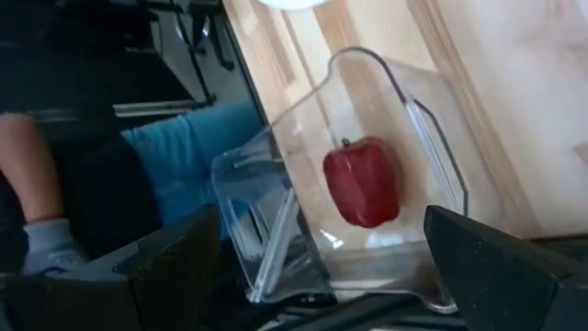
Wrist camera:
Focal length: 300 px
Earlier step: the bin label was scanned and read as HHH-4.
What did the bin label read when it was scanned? It read HHH-4.
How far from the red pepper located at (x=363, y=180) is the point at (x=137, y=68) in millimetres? roughly 2597 mm
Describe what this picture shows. A gripper's dark jaws are near a clear plastic container holding a red, pepper-like object with a short stem on a wooden surface, with part of a person's arm at the left.
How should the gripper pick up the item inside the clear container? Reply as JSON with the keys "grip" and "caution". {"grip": "close the jaws gently around its sides", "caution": "avoid squeezing hard or bumping the container walls"}
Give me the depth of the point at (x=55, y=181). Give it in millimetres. roughly 595 mm
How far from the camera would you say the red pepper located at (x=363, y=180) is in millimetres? roughly 255 mm
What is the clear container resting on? The clear container is resting on a light wooden surface.
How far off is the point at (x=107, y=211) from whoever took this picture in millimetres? roughly 658 mm
